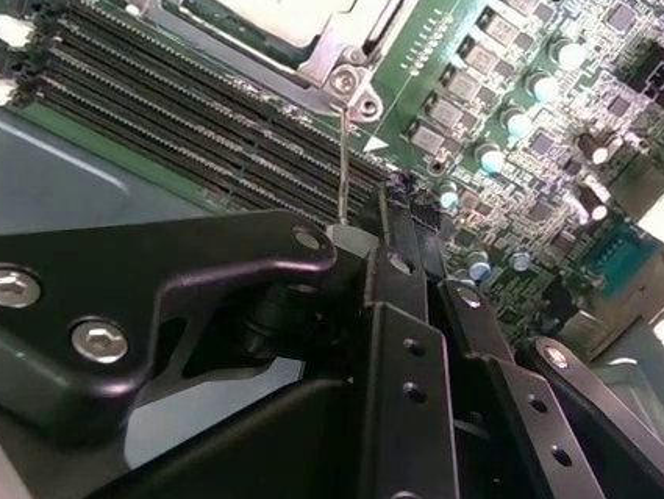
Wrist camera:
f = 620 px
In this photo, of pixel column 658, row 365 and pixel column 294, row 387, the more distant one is pixel column 658, row 365.
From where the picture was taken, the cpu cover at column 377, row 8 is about 7.4 in away.
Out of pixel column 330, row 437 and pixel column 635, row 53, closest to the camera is pixel column 330, row 437.
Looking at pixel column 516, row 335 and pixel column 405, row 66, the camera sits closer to pixel column 405, row 66.
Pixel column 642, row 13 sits 7.6 in from the camera.
